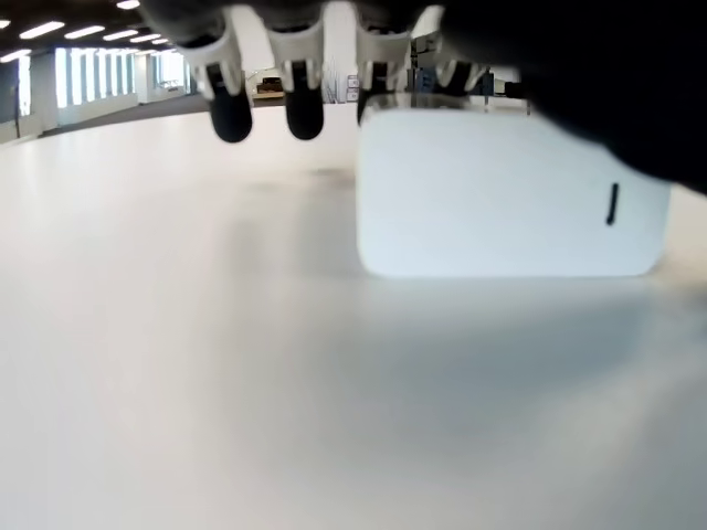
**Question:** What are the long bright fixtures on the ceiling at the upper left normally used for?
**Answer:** They are used to light up the room.

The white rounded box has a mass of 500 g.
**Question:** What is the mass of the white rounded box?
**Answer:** The white rounded box has a mass of 500 g.

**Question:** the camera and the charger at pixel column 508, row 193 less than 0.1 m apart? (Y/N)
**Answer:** Y

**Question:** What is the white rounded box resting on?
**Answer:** A pale, flat tabletop

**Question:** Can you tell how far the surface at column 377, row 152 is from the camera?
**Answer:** around 0.072 m

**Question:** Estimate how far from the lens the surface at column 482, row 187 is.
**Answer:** around 0.074 m

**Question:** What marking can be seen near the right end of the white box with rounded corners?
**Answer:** It has a short, dark, nearly vertical line.

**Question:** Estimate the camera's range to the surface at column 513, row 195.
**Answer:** around 0.074 m

